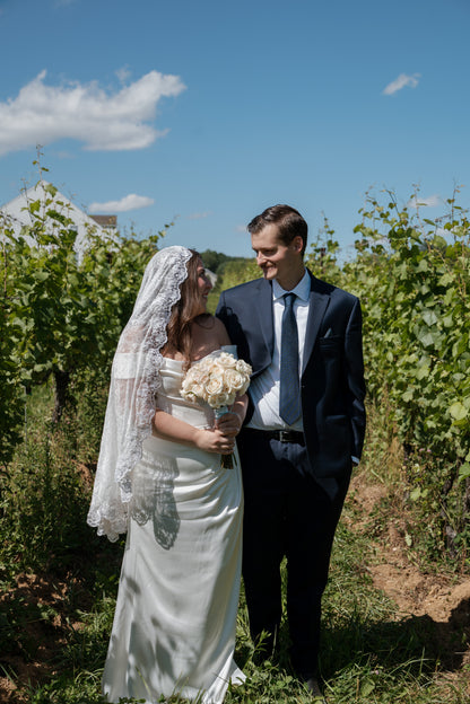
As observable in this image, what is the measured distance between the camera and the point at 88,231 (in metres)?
8.78

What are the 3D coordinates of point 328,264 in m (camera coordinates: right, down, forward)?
(1.41, -1.33, 9.73)

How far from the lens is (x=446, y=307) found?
4461 mm

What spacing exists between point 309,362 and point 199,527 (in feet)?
2.96

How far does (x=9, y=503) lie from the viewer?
4.17 m

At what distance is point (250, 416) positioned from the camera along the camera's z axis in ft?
9.92

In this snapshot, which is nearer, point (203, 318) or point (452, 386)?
point (203, 318)

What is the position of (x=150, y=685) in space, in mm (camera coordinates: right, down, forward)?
(-388, 1538, 2953)

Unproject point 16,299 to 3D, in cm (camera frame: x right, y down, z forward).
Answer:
(-168, -40, 493)

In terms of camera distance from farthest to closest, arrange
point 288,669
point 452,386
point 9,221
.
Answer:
1. point 9,221
2. point 452,386
3. point 288,669

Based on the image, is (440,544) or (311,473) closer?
(311,473)

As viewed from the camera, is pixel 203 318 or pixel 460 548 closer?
pixel 203 318

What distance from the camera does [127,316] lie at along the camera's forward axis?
25.7ft

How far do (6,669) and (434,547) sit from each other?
282 cm

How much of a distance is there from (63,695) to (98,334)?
3791 millimetres

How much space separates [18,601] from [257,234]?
91.7 inches

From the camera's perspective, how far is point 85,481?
5250mm

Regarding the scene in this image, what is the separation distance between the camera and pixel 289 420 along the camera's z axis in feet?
9.64

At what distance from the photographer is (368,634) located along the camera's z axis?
140 inches

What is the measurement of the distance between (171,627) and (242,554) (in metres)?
0.47

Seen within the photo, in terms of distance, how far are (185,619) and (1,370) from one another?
200 centimetres

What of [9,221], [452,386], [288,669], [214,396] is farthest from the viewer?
[9,221]

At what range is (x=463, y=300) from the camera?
163 inches
